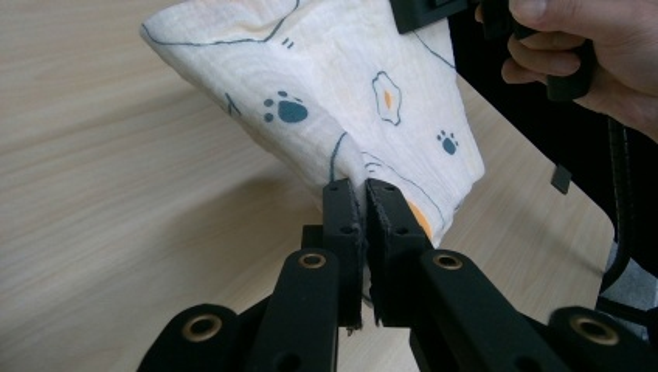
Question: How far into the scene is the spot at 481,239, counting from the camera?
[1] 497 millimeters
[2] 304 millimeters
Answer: [2] 304 millimeters

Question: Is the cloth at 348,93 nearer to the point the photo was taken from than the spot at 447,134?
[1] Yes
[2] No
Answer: [1] Yes

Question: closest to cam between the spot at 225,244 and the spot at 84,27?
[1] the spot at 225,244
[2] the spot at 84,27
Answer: [1] the spot at 225,244

